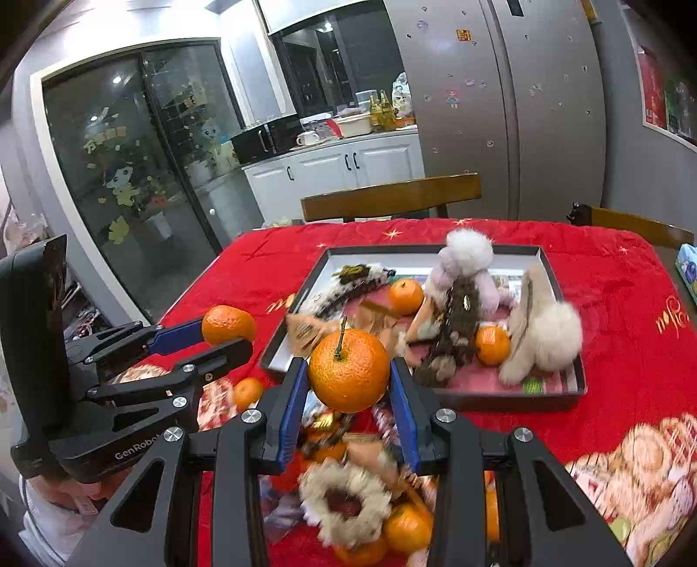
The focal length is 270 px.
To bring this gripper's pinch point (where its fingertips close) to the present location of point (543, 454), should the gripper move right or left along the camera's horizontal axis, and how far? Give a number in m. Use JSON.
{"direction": "right", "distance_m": 0.054}

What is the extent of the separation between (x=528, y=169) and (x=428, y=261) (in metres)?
0.971

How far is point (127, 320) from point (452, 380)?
5.159 ft

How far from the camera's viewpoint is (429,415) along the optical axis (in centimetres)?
7.7

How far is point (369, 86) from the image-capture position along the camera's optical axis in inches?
58.28

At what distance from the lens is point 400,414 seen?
0.087 meters

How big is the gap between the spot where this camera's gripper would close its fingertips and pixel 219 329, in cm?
9.3

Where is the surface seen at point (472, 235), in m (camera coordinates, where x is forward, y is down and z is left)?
(0.252, -0.063, -0.129)

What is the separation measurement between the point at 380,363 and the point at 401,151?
160.4 centimetres

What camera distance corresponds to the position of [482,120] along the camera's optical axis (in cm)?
81.1

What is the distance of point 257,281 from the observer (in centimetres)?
45.5

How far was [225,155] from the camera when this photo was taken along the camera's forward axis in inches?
69.35

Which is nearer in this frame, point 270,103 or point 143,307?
point 143,307

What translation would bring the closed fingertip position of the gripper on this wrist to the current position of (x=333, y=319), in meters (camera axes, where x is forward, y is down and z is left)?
(0.202, -0.008, 0.019)

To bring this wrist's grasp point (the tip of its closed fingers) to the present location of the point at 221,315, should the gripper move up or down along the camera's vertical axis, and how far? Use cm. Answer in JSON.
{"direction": "up", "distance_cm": 2.4}

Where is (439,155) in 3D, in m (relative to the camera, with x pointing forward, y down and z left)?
(1.001, -0.607, -0.397)

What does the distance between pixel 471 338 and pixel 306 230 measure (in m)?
0.436

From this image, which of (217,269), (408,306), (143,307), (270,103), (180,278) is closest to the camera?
(408,306)

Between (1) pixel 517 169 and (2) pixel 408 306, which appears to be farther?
(1) pixel 517 169

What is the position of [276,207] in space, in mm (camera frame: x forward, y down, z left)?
(1967, -693, 554)

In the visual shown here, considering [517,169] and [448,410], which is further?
[517,169]

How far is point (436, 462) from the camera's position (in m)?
0.061

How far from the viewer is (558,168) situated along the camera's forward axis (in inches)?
30.90

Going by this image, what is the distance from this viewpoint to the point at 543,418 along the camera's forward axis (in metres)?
0.174

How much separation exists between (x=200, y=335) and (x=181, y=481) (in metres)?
0.151

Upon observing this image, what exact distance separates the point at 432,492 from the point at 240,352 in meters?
0.158

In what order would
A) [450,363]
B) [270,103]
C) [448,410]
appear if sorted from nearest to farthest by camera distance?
[448,410]
[450,363]
[270,103]
